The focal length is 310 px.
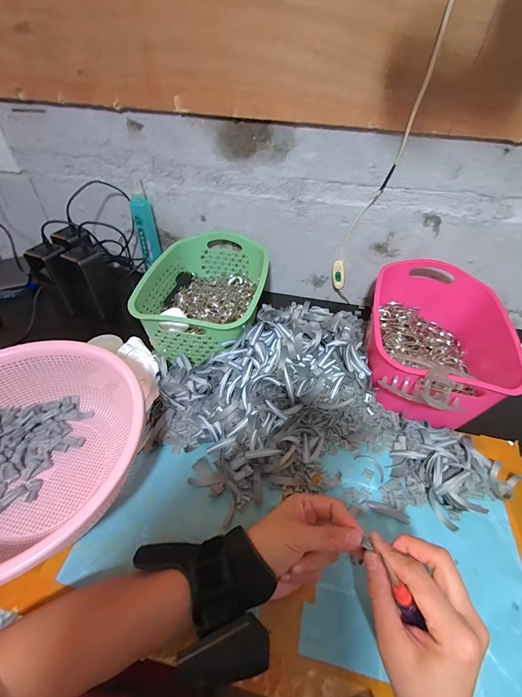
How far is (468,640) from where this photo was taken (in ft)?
0.68

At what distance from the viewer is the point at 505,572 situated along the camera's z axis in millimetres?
345

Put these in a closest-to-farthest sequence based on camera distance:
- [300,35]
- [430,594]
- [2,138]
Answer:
[430,594], [300,35], [2,138]

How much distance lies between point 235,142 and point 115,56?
19.1cm

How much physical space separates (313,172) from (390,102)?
0.14m

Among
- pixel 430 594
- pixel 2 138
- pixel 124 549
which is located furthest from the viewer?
pixel 2 138

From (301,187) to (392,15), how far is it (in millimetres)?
226

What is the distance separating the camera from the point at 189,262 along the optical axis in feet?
2.11

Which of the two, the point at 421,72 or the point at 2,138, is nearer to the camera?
the point at 421,72

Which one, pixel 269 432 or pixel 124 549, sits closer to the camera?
pixel 124 549

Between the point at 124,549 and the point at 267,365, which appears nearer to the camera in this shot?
the point at 124,549

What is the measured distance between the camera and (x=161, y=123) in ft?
1.66

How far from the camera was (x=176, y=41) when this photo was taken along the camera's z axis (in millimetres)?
421

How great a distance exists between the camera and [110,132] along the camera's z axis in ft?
1.73

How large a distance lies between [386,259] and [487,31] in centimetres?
31.2

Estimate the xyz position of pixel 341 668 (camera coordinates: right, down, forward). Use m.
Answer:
(0.074, 0.296, 0.290)

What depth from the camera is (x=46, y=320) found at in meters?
0.62

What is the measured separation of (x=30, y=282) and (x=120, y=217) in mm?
231

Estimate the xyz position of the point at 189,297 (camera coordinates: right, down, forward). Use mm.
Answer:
(-136, -97, 591)

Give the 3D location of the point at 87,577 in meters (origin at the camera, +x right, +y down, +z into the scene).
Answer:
(-0.183, 0.240, 0.329)

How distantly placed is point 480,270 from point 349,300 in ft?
0.79

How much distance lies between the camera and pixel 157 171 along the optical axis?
0.57m

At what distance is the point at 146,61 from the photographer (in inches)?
17.45
